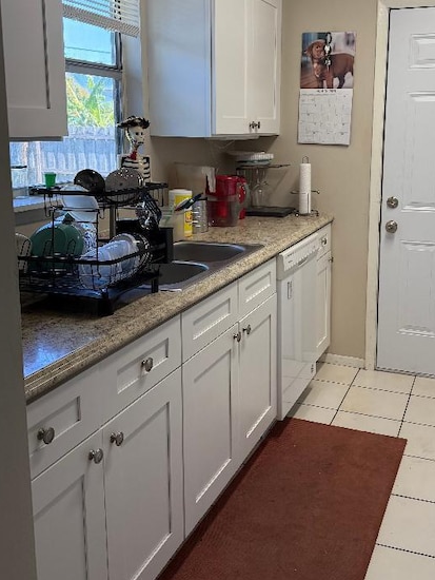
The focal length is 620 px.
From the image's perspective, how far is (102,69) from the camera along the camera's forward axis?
8.61 feet

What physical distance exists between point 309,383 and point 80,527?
2.04 metres

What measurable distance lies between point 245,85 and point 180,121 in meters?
0.48

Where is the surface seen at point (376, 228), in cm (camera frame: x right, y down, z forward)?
(94, -36, 356)

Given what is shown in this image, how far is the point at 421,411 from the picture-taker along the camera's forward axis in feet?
10.6

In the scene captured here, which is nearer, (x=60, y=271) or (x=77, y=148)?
(x=60, y=271)

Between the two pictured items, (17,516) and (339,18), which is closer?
(17,516)

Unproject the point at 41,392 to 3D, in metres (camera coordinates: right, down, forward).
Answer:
(-0.36, 0.21, 1.34)

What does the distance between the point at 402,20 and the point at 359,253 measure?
134 cm

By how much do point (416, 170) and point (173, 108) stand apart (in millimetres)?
1472

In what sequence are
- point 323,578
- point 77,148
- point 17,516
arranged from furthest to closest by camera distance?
point 77,148 > point 323,578 > point 17,516

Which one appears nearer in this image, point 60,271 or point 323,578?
point 60,271

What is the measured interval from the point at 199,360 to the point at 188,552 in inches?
27.1

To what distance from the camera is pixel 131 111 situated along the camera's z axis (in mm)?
2802

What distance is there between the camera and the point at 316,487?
8.53 ft

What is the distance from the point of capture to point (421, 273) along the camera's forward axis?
3.53m

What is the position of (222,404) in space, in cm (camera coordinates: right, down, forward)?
(2, 41, 232)

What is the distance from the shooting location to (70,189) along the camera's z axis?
189 centimetres

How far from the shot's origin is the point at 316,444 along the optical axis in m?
2.93

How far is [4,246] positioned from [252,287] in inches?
71.6

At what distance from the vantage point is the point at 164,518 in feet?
6.46

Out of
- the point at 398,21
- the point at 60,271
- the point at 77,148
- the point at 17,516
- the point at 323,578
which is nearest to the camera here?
the point at 17,516

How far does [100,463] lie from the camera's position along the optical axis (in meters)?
1.60
